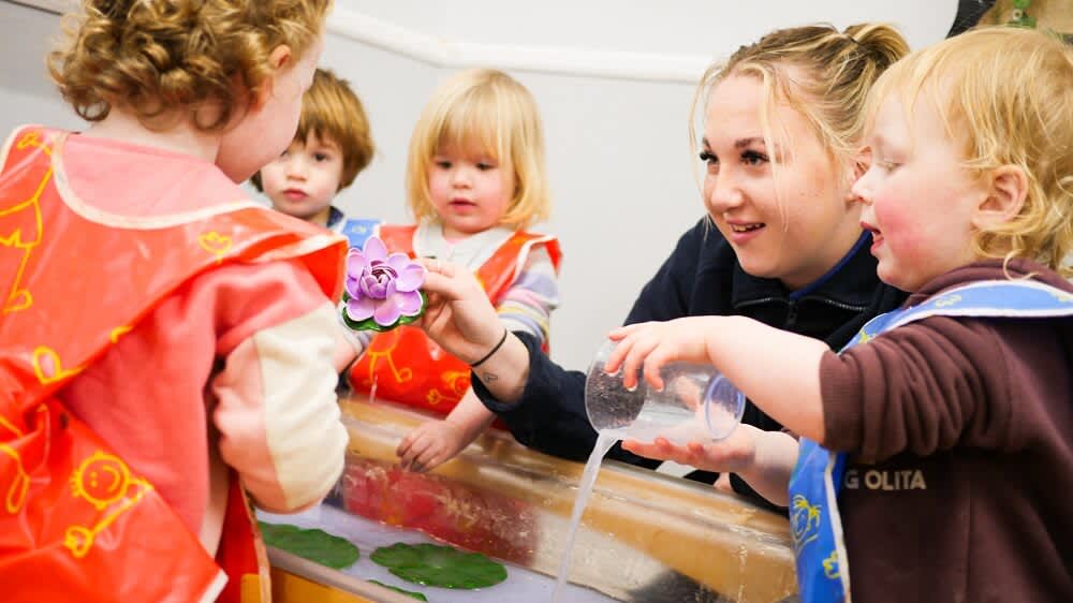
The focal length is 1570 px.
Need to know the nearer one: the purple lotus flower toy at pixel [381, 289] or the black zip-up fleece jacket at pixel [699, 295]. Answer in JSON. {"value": "purple lotus flower toy"}
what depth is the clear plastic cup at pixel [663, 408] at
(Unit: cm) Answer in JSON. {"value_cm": 128.6}
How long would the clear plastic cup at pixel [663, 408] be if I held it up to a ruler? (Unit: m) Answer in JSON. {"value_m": 0.130}
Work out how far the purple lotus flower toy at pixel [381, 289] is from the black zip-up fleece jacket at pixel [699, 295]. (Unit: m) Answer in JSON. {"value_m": 0.380}
